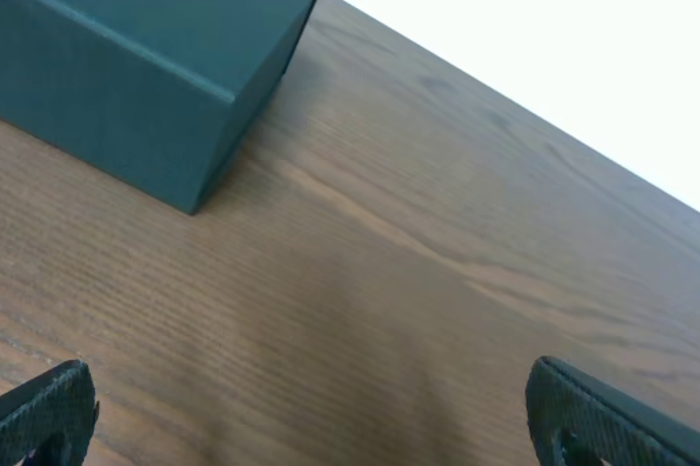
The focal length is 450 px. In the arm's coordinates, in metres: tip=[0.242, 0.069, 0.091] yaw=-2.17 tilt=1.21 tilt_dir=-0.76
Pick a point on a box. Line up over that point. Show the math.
Box: at (131, 71)
Where the gripper would land: below the picture
Offset right in the picture ≈ -0.068 m
Offset up in the picture ≈ 0.135 m
Picture right, in the arm's axes = (cos(yaw), sin(yaw)) = (cos(-2.17), sin(-2.17)) = (-0.564, -0.826)
Picture up, in the arm's axes = (-sin(yaw), cos(yaw)) = (0.826, -0.564)
Move = offset right · picture right + offset up · picture up = -0.068 · (-0.564, -0.826) + 0.135 · (0.826, -0.564) = (0.150, -0.020) m
New position = tip + move = (0.242, 0.069) + (0.150, -0.020) = (0.392, 0.049) m
Length of the move = √(0.150² + (-0.020)²) = 0.151 m
Lined up before the move (within 0.02 m)? 0.151 ≥ 0.02, so no
